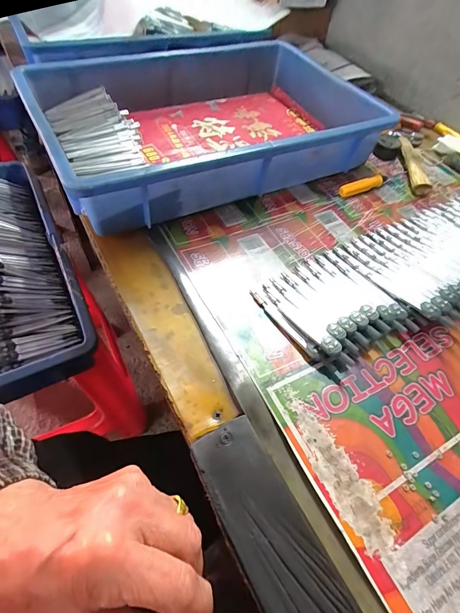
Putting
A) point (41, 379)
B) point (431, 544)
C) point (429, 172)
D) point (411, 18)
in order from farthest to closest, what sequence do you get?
point (411, 18) → point (429, 172) → point (41, 379) → point (431, 544)

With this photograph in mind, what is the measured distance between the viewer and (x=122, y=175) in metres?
0.299

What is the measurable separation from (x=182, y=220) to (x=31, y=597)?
339mm

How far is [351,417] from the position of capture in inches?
10.87

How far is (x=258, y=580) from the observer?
20.7 centimetres

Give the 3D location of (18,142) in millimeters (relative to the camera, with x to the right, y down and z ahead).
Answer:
(-939, -730, 1479)

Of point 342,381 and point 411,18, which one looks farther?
point 411,18

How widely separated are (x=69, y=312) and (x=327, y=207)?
0.387m

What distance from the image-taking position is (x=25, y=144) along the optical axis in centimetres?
145.0

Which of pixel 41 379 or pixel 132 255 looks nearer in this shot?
pixel 132 255

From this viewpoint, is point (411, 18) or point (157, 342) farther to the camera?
point (411, 18)

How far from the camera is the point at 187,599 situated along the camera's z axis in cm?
15.3

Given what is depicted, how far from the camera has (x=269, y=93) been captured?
58.6cm

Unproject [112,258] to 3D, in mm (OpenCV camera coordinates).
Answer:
(-127, -52, 359)

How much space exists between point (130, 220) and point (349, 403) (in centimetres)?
28.5

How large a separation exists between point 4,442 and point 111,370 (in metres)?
0.469

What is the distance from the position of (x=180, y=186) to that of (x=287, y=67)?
38.2cm

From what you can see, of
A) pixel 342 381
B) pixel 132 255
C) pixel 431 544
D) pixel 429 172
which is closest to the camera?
pixel 431 544

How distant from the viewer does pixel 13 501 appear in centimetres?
18.3

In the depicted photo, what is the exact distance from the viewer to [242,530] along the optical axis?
21.7 cm

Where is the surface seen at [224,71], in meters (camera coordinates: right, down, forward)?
(-0.010, -0.400, 0.568)

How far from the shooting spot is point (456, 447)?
269 mm

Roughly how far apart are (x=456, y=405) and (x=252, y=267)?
0.227 m
